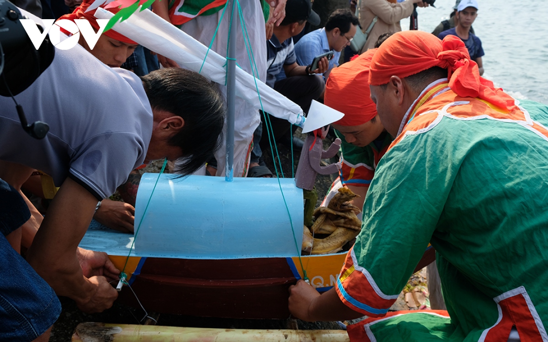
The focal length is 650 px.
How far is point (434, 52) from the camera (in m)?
1.488
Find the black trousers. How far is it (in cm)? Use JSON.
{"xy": [293, 93], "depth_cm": 290.3}
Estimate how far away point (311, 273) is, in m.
1.793
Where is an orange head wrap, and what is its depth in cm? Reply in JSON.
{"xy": [429, 56], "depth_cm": 147.6}
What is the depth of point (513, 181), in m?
1.286
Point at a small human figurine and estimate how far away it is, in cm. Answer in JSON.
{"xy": [314, 167], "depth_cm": 180.7}
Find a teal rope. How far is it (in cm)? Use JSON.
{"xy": [143, 217], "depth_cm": 170.8}
